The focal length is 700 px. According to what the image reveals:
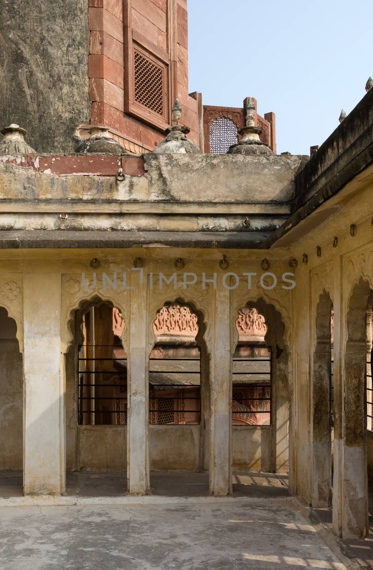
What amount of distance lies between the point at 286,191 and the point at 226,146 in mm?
10242

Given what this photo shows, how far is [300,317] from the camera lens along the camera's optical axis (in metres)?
8.11

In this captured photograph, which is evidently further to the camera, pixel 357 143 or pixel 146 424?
pixel 146 424

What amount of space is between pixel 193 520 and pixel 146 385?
1.65 meters

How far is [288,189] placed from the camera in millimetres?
8373

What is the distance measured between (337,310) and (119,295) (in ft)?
9.02

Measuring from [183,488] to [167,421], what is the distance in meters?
5.35

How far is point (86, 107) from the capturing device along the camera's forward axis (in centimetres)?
1099

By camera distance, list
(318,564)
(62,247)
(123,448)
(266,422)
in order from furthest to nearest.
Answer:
(266,422)
(123,448)
(62,247)
(318,564)

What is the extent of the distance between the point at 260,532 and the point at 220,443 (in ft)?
5.11

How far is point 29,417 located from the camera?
8069 millimetres

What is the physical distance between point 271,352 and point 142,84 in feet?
17.0

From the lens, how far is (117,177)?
8.22 m

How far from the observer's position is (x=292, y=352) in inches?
329

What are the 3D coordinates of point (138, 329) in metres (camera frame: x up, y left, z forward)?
(-0.52, 0.55, 8.14)

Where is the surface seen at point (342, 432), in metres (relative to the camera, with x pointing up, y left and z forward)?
(-1.34, -1.42, 6.37)

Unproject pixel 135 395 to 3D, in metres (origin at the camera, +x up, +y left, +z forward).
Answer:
(-1.28, 0.59, 8.13)

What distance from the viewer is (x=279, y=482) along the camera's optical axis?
9141 millimetres

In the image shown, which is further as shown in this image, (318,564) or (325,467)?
(325,467)

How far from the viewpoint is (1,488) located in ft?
28.1

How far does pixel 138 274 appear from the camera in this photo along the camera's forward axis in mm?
8179

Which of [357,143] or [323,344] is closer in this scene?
[357,143]

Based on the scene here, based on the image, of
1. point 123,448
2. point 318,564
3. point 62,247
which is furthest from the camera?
point 123,448
